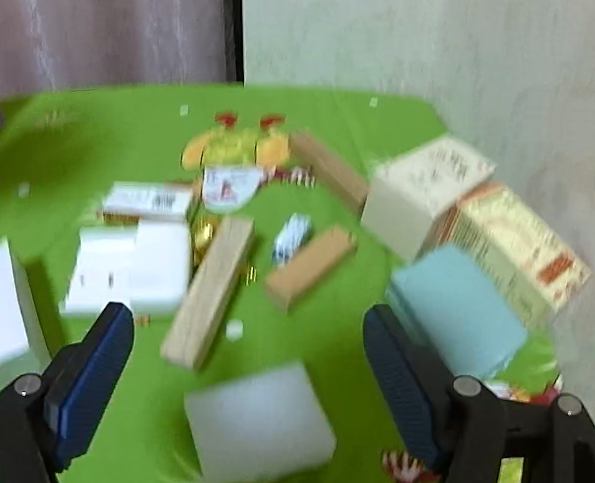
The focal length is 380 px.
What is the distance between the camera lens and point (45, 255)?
0.800 ft

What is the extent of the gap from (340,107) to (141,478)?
0.399 meters

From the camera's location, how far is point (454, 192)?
236mm

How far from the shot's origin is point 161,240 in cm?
24.4

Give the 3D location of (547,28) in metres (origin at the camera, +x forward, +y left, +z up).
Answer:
(0.233, -0.216, 0.168)

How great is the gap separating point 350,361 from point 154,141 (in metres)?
0.272

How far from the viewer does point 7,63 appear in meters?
0.525

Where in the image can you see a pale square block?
(258, 423)

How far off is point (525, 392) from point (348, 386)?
0.397ft

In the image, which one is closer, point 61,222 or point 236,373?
point 236,373

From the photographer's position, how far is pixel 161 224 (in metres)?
0.257

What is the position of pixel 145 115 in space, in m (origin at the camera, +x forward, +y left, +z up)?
(0.382, 0.165, 0.138)

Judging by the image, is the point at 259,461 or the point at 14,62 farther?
the point at 14,62

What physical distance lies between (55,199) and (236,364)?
217 mm

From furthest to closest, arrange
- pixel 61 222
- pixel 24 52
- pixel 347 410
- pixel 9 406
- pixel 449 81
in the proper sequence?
1. pixel 24 52
2. pixel 449 81
3. pixel 61 222
4. pixel 347 410
5. pixel 9 406

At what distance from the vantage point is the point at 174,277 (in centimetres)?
22.6

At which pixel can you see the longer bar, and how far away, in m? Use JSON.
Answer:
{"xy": [211, 298], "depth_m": 0.218}

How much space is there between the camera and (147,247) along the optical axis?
0.239 m

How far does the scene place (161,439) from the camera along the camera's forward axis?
17.7cm
